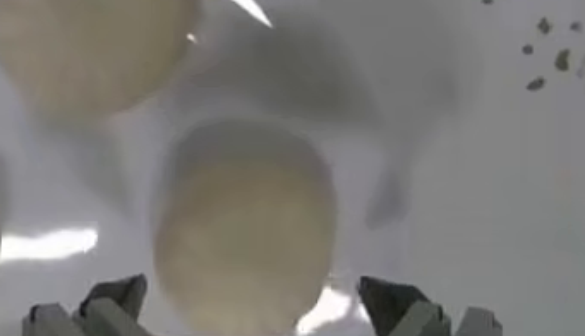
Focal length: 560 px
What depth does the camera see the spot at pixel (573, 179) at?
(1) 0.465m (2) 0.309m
2
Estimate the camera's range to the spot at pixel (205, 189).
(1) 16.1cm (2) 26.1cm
2
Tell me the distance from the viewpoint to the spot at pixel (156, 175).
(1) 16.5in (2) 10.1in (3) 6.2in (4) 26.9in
2
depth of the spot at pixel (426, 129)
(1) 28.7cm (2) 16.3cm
1
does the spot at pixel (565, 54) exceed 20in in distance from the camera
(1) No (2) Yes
1
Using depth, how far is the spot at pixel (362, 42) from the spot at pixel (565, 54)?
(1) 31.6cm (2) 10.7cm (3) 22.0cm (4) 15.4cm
2
